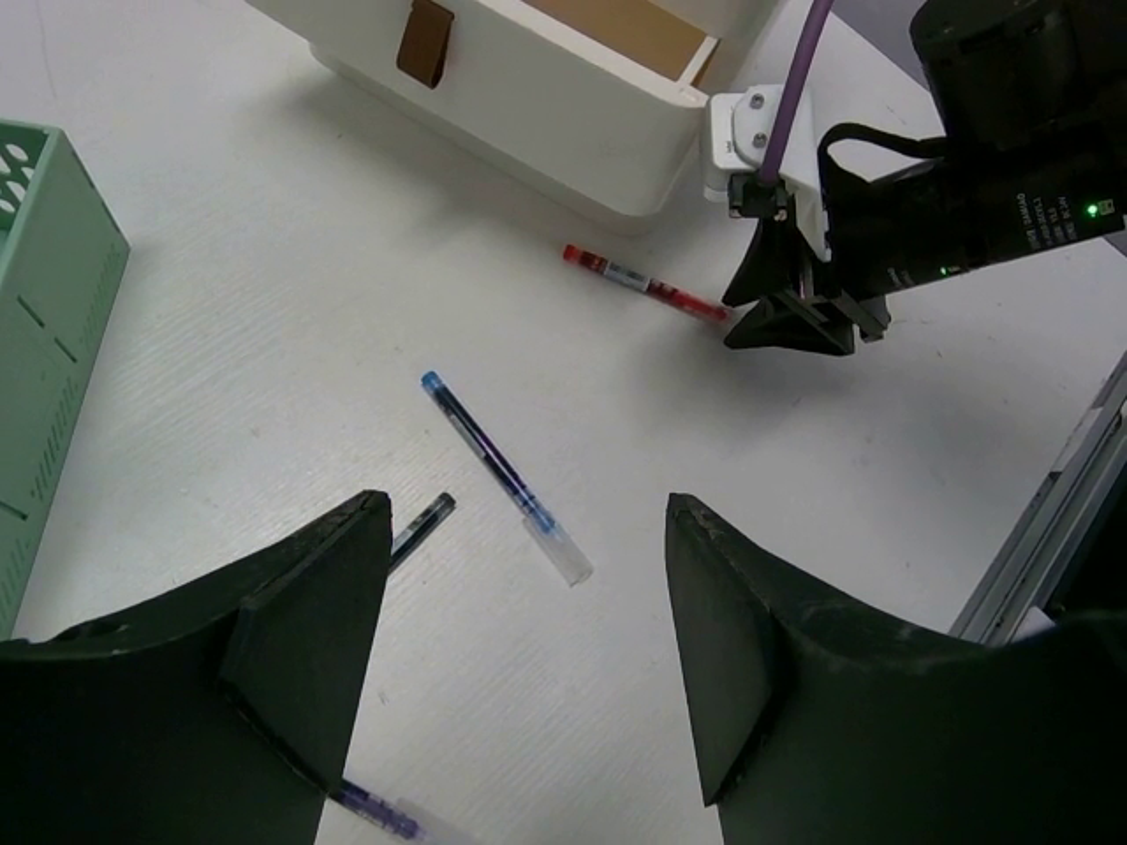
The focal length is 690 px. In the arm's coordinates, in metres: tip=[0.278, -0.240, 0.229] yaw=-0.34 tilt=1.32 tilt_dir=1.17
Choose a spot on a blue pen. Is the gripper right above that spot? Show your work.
Blue pen: pixel (560, 550)
Going straight down, the gripper lands at: (441, 640)
Offset right in the image ≈ 0.061 m
Offset up in the image ≈ 0.050 m
Image right, in the arm's axes = (cos(yaw), sin(yaw)) = (cos(-0.34), sin(-0.34)) = (0.943, -0.333)
Image up, in the arm's axes = (-sin(yaw), cos(yaw)) = (0.333, 0.943)
Move = offset right * image right + offset up * image up = 0.061 * (0.943, -0.333) + 0.050 * (0.333, 0.943) = (0.074, 0.027) m
Goal = tip + move = (0.278, -0.240) + (0.074, 0.027) = (0.352, -0.213) m
Length of the move = sqrt(0.074^2 + 0.027^2) = 0.079 m
Lined up (within 0.02 m)? 0.079 >= 0.02, so no
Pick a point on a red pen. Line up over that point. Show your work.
Red pen: pixel (675, 298)
Going straight down, the gripper lands at: (441, 640)
Offset right in the image ≈ 0.134 m
Offset up in the image ≈ 0.218 m
Image right, in the arm's axes = (cos(yaw), sin(yaw)) = (cos(-0.34), sin(-0.34)) = (0.943, -0.333)
Image up, in the arm's axes = (-sin(yaw), cos(yaw)) = (0.333, 0.943)
Move = offset right * image right + offset up * image up = 0.134 * (0.943, -0.333) + 0.218 * (0.333, 0.943) = (0.199, 0.161) m
Goal = tip + move = (0.278, -0.240) + (0.199, 0.161) = (0.477, -0.079) m
Length of the move = sqrt(0.199^2 + 0.161^2) = 0.256 m
Lined up already (within 0.02 m)? 0.256 >= 0.02, so no
